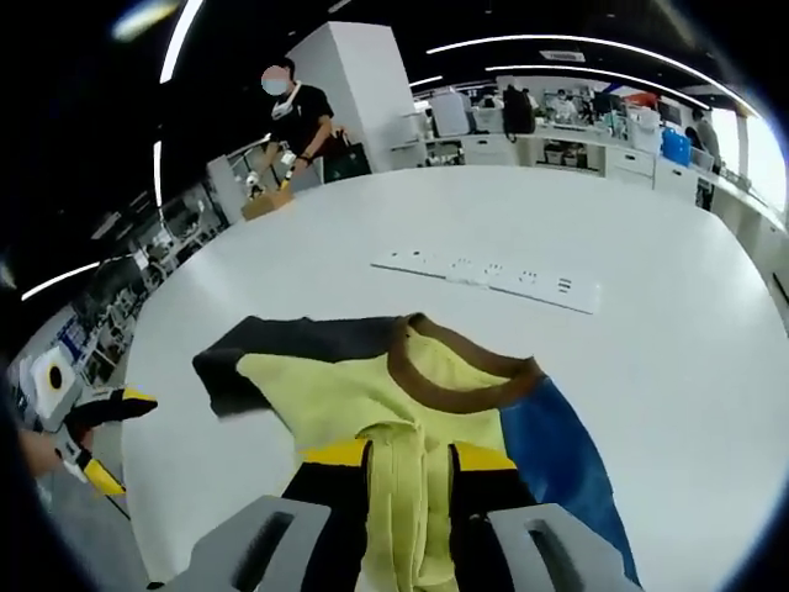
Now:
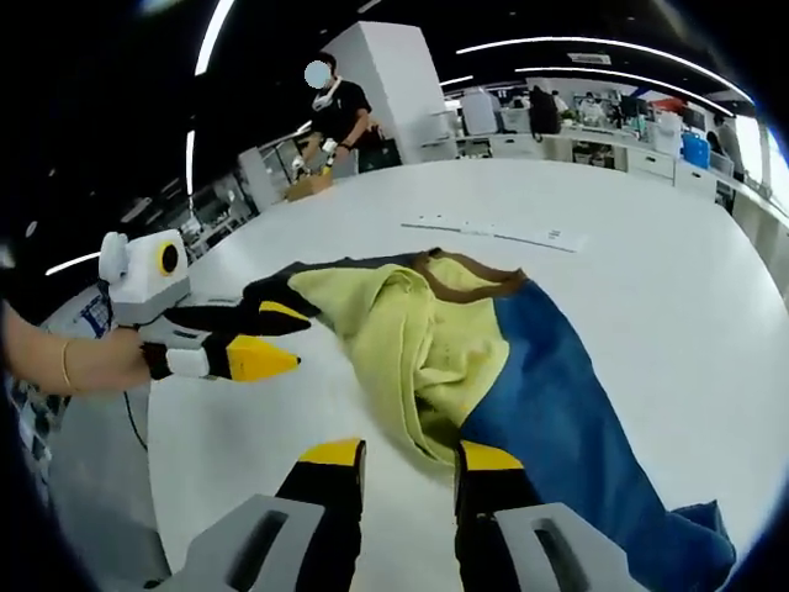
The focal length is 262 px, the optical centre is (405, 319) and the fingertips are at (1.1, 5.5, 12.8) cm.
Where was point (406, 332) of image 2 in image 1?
[395, 515]
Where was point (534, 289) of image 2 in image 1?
[551, 391]
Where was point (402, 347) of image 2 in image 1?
[392, 536]
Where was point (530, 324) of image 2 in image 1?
[546, 448]
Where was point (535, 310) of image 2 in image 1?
[552, 424]
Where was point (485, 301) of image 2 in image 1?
[488, 414]
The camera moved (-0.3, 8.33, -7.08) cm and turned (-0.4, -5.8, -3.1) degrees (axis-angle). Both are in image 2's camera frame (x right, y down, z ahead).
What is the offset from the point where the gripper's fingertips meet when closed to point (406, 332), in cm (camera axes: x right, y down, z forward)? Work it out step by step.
In image 1: (395, 515)
Lens distortion: too large to triangulate
Depth by eye ≈ 15.9 cm
Right of the camera = (x − centre x) × depth ÷ focal length = (406 − 405) × 15.9 ÷ 262 = 0.1 cm
Down from the camera = (y − centre y) × depth ÷ focal length = (332 − 319) × 15.9 ÷ 262 = 0.8 cm
Offset = (right, down, depth) − fingertips = (0.1, 0.8, 15.9) − (1.1, 5.5, 12.8) = (-1.0, -4.7, 3.1) cm
Would closing now pinch that exact spot? no
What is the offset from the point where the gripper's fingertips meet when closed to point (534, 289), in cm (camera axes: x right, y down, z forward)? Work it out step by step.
In image 1: (551, 391)
Lens distortion: too large to triangulate
Depth by eye ≈ 21.8 cm
Right of the camera ≈ 11.8 cm
Down from the camera ≈ -2.8 cm
Offset = (right, down, depth) − fingertips = (11.8, -2.8, 21.8) − (1.1, 5.5, 12.8) = (10.7, -8.3, 9.0) cm
Would closing now pinch that exact spot? no
